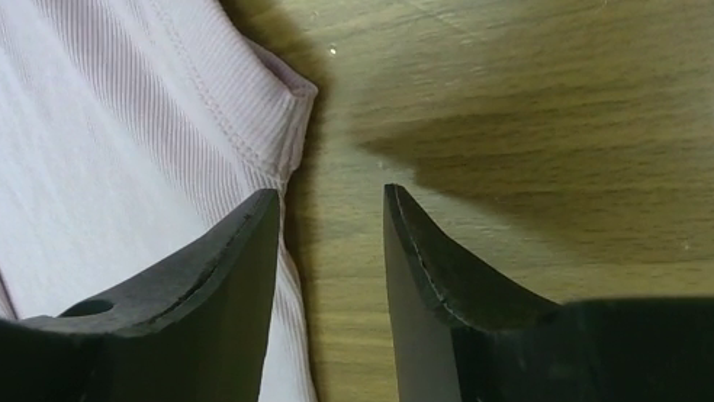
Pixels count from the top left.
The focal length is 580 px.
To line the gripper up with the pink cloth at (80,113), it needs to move 9.5 centimeters left.
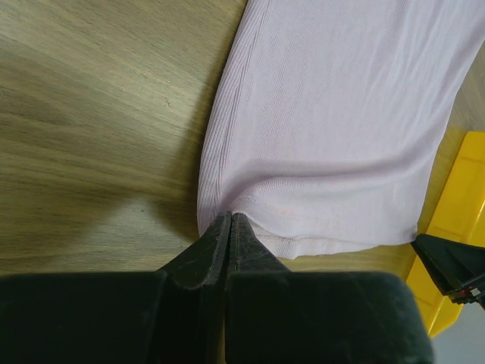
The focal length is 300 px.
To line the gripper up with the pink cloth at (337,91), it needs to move 8.1 centimeters right.
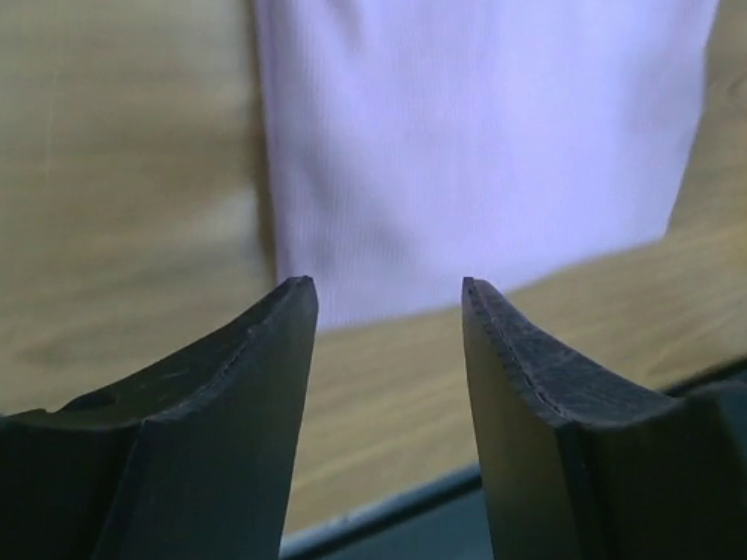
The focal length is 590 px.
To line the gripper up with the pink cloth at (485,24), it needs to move 3.1 centimeters right.
